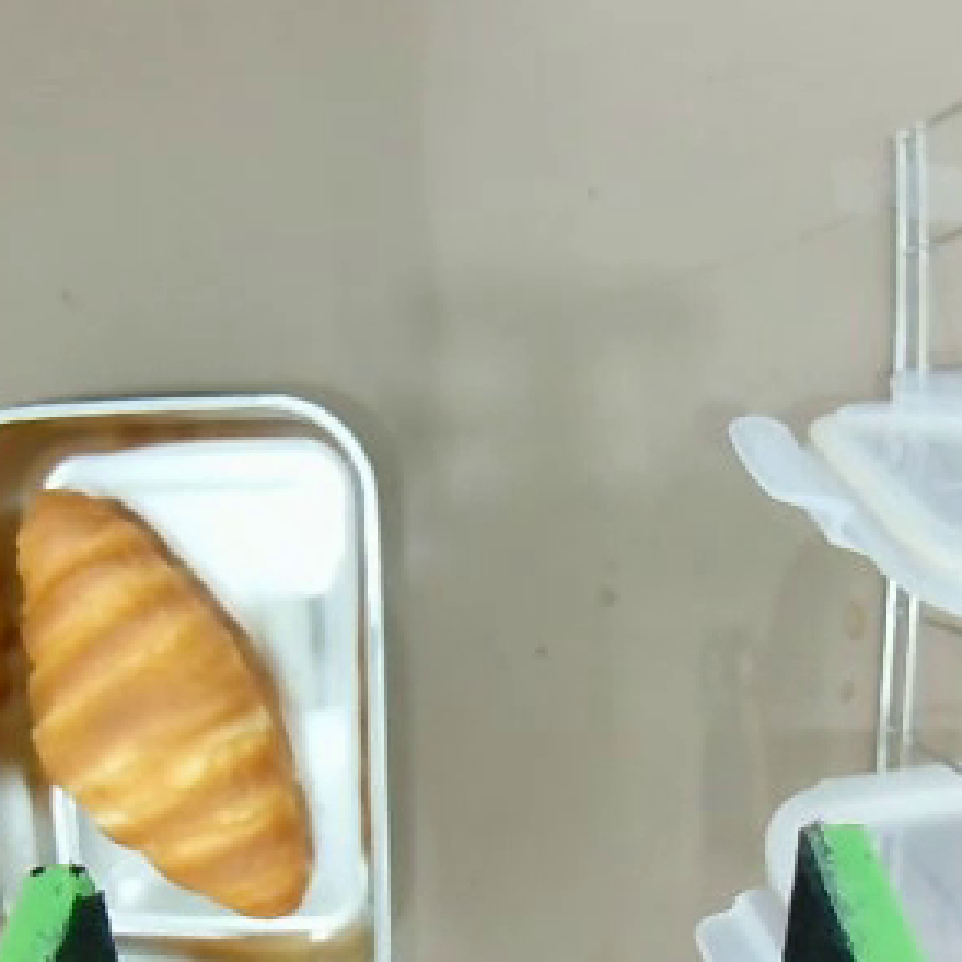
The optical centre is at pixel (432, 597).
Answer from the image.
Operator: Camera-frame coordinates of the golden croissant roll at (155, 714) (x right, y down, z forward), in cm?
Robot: (-7.7, 3.1, 32.9)
